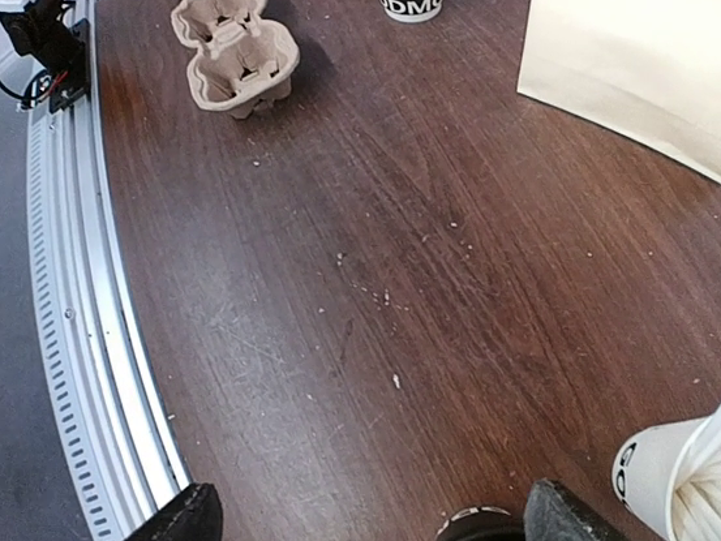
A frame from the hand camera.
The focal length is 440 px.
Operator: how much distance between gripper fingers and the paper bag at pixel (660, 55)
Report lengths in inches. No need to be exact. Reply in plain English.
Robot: Straight-line range from the fingertips to the paper bag: 13 inches.
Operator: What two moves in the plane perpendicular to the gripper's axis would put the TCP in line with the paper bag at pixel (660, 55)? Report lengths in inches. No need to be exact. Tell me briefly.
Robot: You'd move 8 inches to the right and 5 inches up.
